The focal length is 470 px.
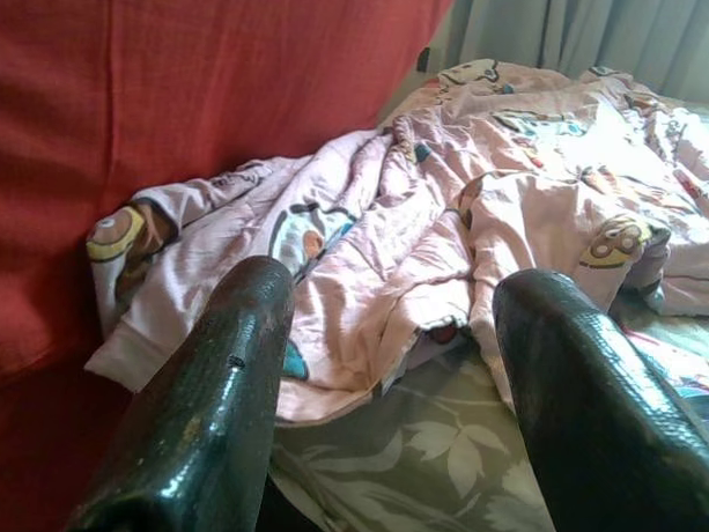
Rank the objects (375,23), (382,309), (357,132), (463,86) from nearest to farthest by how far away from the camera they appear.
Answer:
(382,309) < (375,23) < (357,132) < (463,86)

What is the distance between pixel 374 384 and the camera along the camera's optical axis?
0.372 m

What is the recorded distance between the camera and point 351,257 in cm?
51.6

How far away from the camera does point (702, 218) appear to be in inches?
29.75

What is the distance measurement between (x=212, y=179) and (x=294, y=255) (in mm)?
140

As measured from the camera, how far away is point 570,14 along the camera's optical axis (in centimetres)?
142.3

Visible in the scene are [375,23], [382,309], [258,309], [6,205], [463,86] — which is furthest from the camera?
[463,86]

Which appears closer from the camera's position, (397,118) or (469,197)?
(469,197)

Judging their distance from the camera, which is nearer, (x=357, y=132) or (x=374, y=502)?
(x=374, y=502)

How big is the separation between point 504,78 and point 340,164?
2.734ft

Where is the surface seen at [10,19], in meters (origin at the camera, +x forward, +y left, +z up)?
(0.263, 0.193, 0.139)

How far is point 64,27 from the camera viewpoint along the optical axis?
289 millimetres

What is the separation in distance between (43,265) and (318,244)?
0.838 feet

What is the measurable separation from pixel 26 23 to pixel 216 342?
1.001 feet

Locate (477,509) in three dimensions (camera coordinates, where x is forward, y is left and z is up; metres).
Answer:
(0.406, -0.108, -0.214)

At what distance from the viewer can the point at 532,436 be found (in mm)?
84

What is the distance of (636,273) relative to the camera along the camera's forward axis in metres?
0.514

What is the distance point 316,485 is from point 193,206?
0.317 metres

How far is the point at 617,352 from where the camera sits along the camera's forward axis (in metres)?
0.065

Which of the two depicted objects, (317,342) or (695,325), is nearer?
(317,342)

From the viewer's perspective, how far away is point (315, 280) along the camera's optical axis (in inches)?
18.61

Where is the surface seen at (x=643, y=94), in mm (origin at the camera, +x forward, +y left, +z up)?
(1182, -748, 444)

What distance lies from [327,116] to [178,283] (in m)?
0.370
